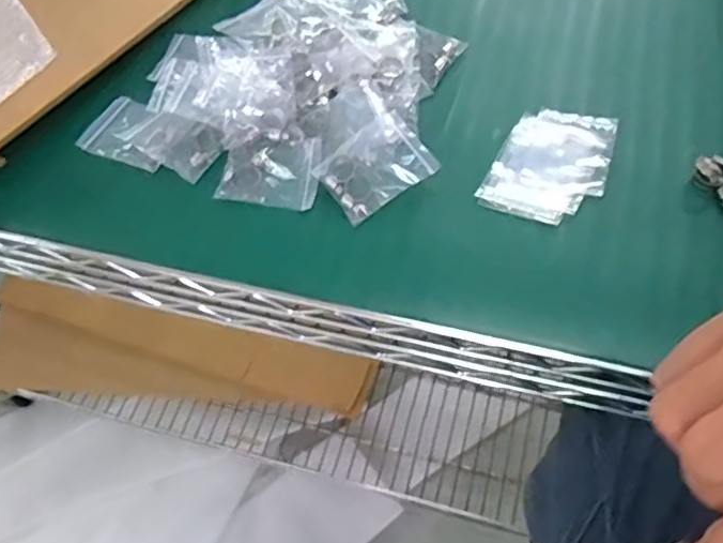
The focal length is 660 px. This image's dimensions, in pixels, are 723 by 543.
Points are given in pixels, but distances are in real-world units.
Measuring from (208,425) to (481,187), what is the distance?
23.85 inches

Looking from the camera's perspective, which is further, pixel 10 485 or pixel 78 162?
pixel 10 485

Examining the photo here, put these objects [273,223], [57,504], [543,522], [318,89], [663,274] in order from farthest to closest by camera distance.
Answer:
[57,504] → [543,522] → [318,89] → [273,223] → [663,274]

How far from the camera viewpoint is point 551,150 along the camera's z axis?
0.49 meters

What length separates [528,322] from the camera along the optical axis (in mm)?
456

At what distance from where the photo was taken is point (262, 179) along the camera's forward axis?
49.6cm

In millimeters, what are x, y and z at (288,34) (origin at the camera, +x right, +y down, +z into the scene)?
(-61, -198, 557)

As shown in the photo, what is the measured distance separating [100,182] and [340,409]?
1.708ft

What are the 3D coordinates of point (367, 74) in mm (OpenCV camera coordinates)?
(5, -156, 524)

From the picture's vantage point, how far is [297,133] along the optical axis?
0.51m

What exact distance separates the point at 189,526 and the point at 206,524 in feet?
0.08

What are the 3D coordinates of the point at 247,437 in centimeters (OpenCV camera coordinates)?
(-15.7, 22.8, 90.6)

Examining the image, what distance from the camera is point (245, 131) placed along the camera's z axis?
516 millimetres

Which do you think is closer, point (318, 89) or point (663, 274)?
point (663, 274)

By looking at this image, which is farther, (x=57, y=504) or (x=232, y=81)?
(x=57, y=504)

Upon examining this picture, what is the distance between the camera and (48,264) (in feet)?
1.70

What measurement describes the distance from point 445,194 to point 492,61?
143 millimetres

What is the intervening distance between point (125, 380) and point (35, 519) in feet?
0.71

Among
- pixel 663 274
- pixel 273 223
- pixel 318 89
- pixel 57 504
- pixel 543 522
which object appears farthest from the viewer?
pixel 57 504

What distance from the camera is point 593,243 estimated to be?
45.6cm

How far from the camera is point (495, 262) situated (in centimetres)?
47.2

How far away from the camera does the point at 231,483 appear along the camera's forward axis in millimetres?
999

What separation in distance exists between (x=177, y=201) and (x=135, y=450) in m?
0.61
